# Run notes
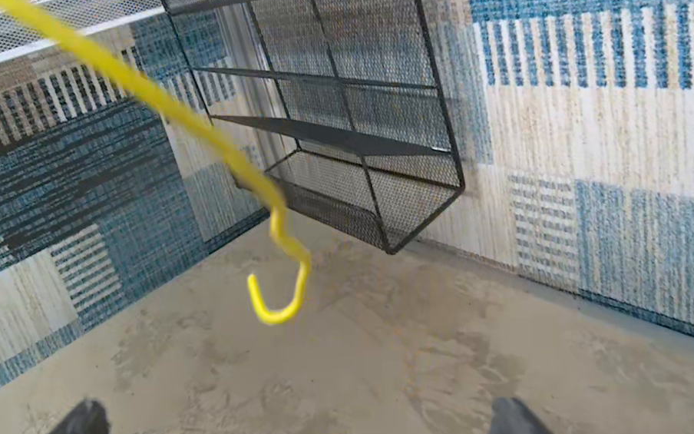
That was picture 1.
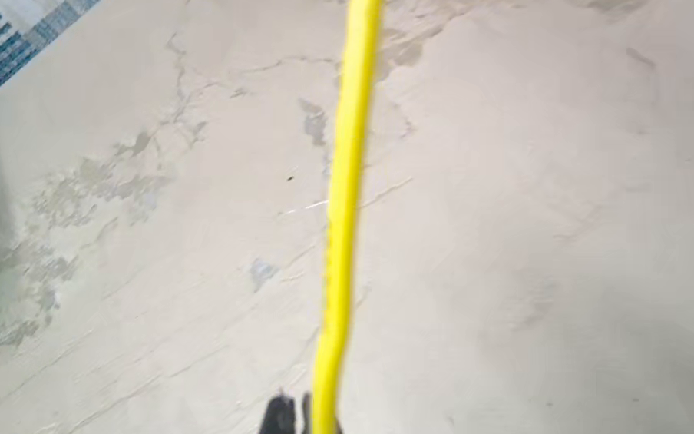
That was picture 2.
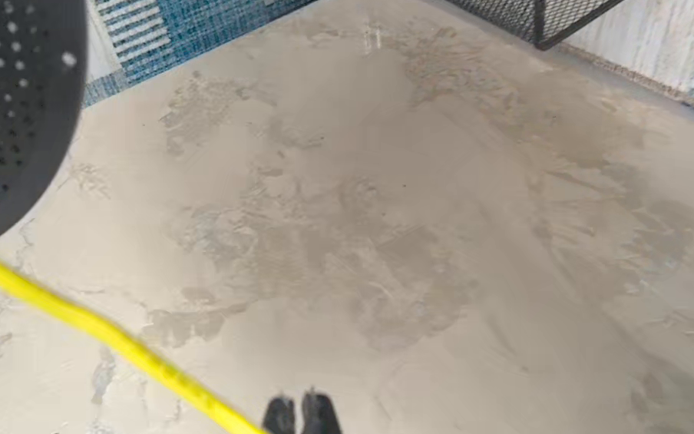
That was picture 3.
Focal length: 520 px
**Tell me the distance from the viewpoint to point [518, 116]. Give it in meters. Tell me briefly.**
Approximately 0.448 metres.

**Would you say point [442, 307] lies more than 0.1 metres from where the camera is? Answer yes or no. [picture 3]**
yes

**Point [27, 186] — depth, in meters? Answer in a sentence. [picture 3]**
It's about 0.116 metres away.

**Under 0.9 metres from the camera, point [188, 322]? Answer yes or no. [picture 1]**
yes

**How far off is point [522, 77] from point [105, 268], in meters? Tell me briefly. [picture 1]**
About 0.617 metres, straight-line.

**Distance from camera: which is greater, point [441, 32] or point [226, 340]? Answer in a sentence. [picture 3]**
Point [441, 32] lies farther out.

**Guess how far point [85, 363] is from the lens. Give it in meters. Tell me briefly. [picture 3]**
About 0.343 metres from the camera.

